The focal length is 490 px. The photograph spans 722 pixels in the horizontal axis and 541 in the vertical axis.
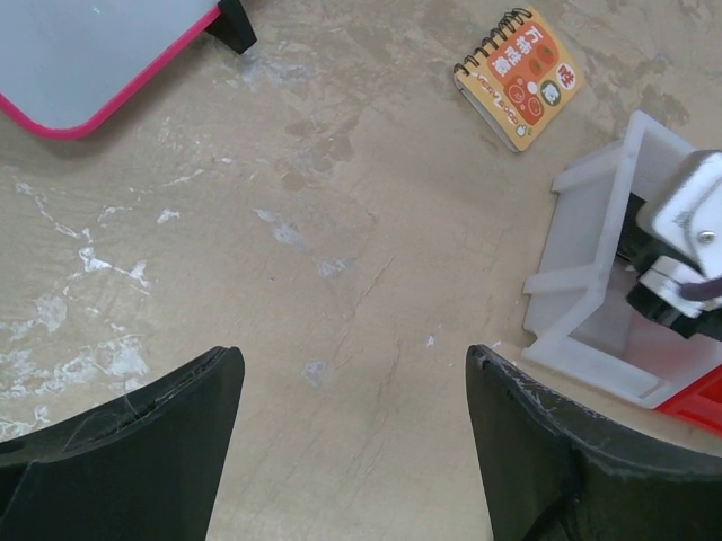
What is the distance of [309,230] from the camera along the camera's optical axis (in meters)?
0.325

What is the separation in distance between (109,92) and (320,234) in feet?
0.477

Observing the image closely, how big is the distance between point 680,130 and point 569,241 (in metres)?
0.217

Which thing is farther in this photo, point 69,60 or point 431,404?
point 431,404

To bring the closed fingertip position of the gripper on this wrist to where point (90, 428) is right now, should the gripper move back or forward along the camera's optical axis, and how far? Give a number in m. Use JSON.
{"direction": "back", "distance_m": 0.066}

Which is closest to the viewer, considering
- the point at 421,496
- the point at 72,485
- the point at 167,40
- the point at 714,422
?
the point at 72,485

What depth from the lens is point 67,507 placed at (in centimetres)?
6.5

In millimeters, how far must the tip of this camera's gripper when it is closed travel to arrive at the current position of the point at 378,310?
184

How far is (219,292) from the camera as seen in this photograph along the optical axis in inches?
11.89

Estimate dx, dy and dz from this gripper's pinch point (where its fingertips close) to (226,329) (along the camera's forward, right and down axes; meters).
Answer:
(0.152, -0.080, 0.010)

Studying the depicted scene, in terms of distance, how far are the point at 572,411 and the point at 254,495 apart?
9.96 inches

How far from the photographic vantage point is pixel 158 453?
91 millimetres

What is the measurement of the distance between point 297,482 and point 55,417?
0.464 ft

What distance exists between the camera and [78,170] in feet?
0.944

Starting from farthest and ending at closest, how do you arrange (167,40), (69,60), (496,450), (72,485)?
1. (167,40)
2. (69,60)
3. (496,450)
4. (72,485)

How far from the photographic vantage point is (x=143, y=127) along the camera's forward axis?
302mm

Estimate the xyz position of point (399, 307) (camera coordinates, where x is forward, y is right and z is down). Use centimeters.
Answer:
(33.6, 2.7, 2.5)

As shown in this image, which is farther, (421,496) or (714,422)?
(714,422)

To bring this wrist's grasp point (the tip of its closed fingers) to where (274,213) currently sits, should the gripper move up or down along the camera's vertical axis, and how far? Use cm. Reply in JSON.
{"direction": "up", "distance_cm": 6.4}

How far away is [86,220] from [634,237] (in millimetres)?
354

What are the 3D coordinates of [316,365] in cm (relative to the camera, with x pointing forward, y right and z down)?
(31.4, -2.8, 6.2)

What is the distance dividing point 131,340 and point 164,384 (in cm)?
20.0

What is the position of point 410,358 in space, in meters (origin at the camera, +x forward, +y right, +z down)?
(0.334, 0.034, 0.061)

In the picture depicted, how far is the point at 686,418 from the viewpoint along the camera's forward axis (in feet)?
1.166

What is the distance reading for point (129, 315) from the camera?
286 mm

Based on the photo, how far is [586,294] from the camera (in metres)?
0.292

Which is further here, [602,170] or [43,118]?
[602,170]
